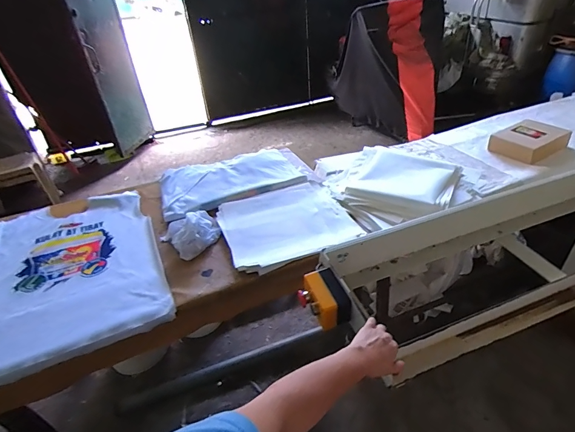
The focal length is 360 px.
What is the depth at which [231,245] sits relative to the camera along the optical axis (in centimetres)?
110.8

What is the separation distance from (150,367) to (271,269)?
1055mm

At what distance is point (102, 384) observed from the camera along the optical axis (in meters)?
1.662

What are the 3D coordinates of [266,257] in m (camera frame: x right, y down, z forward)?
(-0.060, 0.119, 1.035)

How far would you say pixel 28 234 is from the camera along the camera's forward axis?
1.289 m

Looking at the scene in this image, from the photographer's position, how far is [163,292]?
40.75 inches

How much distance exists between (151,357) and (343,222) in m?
1.155

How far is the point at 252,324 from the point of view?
6.014 ft

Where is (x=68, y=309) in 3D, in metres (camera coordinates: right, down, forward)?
(-0.607, 0.259, 1.024)

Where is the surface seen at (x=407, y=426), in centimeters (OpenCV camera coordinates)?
(44.2, 77.2, 129.8)

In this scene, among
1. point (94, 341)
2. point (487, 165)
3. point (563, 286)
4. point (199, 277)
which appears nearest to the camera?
point (563, 286)

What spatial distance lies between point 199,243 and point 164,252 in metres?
0.122

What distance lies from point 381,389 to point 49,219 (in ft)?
4.672

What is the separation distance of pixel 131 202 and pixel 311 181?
2.309 feet

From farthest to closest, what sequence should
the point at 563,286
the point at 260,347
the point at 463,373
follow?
the point at 260,347 → the point at 463,373 → the point at 563,286

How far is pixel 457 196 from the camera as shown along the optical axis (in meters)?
1.206

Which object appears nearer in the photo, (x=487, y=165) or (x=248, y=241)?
(x=248, y=241)

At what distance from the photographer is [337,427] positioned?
1.375 m

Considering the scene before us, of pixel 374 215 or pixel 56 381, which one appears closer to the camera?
pixel 56 381

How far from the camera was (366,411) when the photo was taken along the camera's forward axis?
1.388 metres

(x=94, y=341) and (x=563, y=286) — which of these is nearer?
(x=563, y=286)

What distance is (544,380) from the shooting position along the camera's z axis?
1504 mm

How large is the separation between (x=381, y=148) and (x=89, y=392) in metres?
1.662
